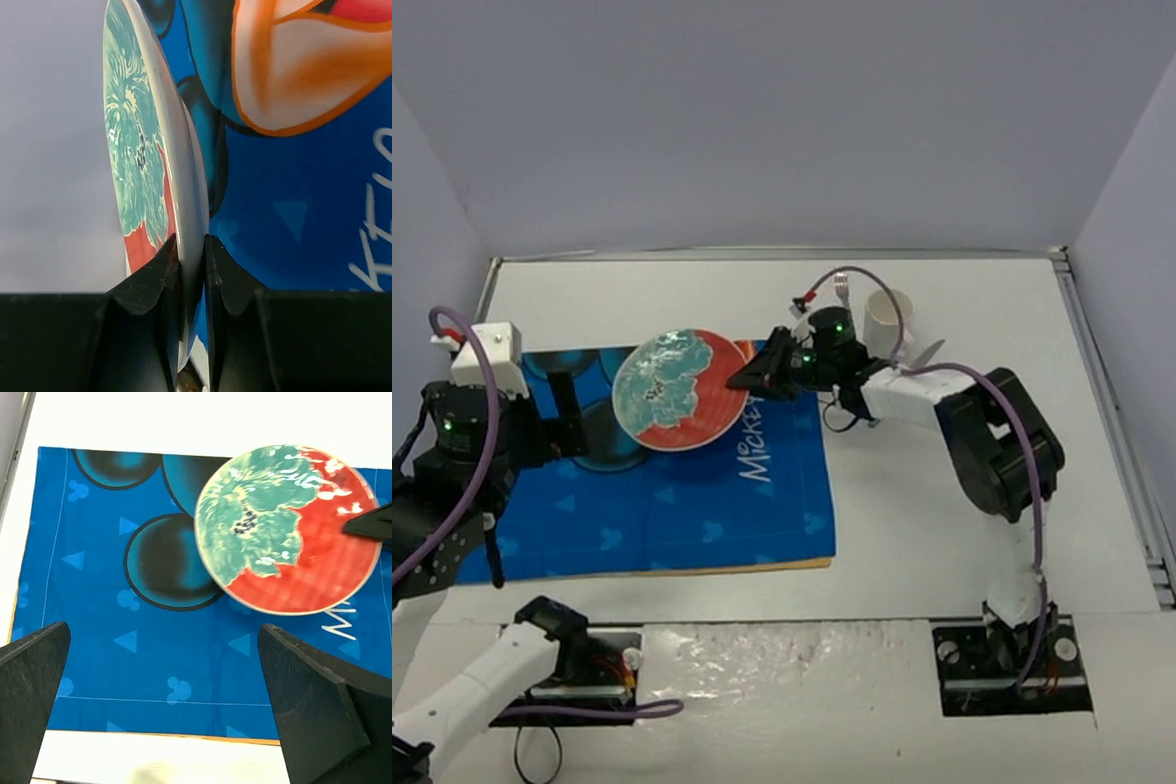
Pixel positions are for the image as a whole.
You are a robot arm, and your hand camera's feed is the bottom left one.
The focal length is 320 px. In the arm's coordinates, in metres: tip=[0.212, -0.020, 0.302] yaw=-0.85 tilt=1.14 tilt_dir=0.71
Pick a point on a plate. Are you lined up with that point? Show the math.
Plate: at (277, 530)
Spot straight below the gripper: (164, 660)
Offset right in the picture ≈ 0.137 m
Offset up in the picture ≈ 0.155 m
Picture right, in the arm's axes = (cos(yaw), sin(yaw)) = (cos(-0.85), sin(-0.85)) = (0.660, -0.751)
Picture up, in the arm's axes = (-sin(yaw), cos(yaw)) = (0.751, 0.660)
Move = offset right * picture right + offset up * picture up = 0.137 * (0.660, -0.751) + 0.155 * (0.751, 0.660) = (0.207, -0.001) m
Target = tip + move = (0.212, -0.020) + (0.207, -0.001) = (0.419, -0.021) m
Distance to move = sqrt(0.207^2 + (-0.001)^2) = 0.207 m
Lined up (within 0.02 m)? 0.207 >= 0.02, so no
